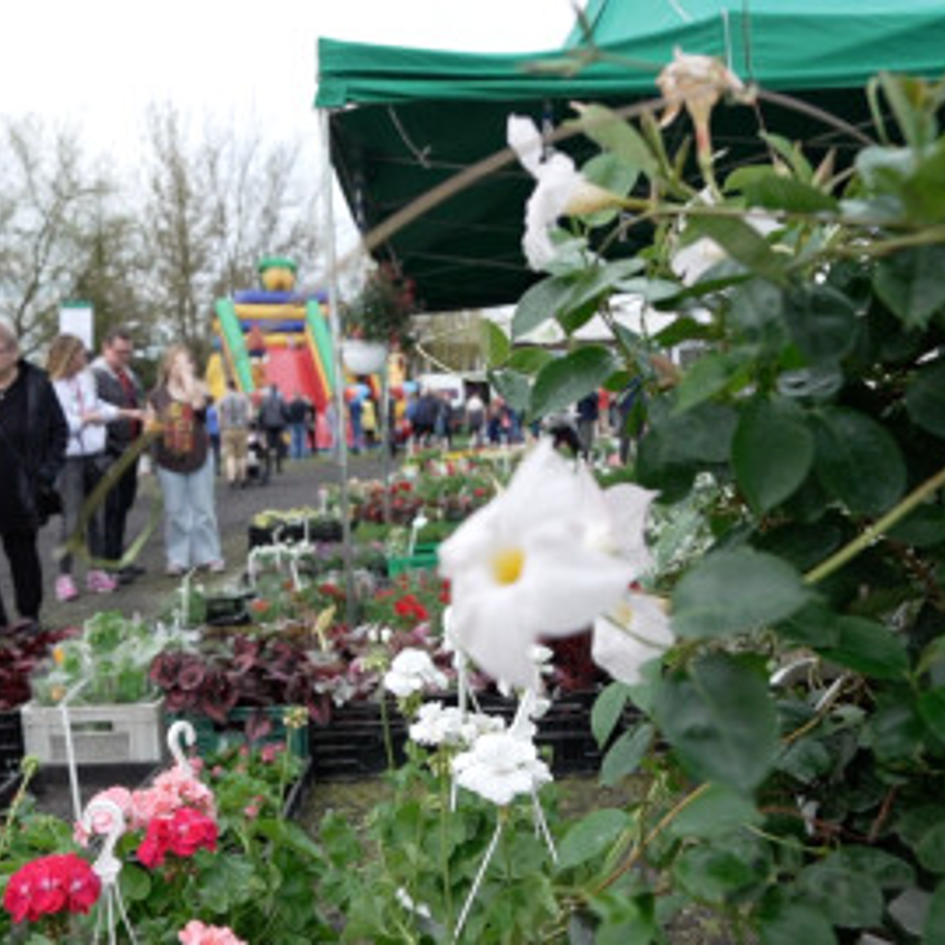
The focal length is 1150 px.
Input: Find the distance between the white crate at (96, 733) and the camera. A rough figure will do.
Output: Maybe 3.72 meters.
